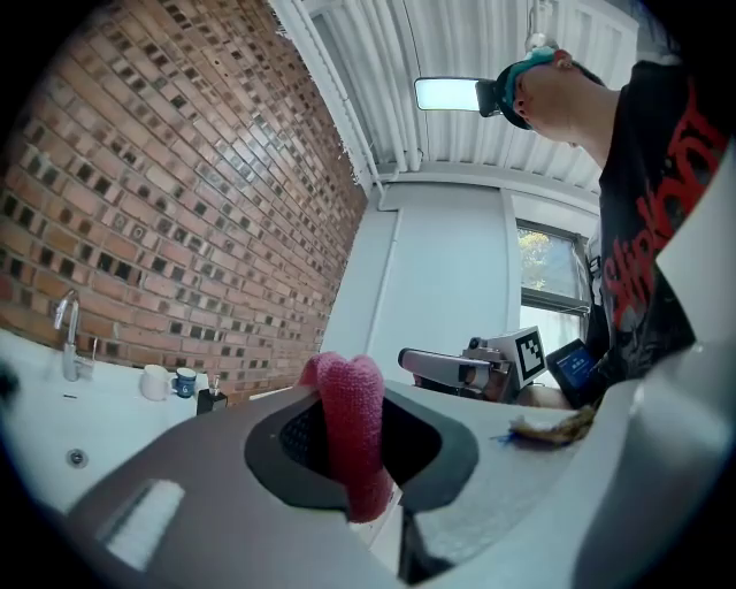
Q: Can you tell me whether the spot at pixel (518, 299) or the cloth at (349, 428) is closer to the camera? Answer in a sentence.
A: Weighing the spot at pixel (518, 299) against the cloth at (349, 428) for camera distance, the nearer is the cloth at (349, 428).
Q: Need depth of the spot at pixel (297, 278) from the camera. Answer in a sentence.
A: The spot at pixel (297, 278) has a depth from the camera of 102.4 cm.
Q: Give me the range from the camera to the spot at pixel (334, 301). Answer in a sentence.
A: The spot at pixel (334, 301) lies at roughly 147.0 cm from the camera.
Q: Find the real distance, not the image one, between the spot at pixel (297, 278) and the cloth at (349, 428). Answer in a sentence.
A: In the real scene, the spot at pixel (297, 278) and the cloth at (349, 428) are separated by 106.3 cm, point to point.
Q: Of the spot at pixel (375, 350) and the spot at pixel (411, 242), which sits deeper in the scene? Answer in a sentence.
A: Checking the spot at pixel (375, 350) against the spot at pixel (411, 242), the farther from the camera turns out to be the spot at pixel (411, 242).
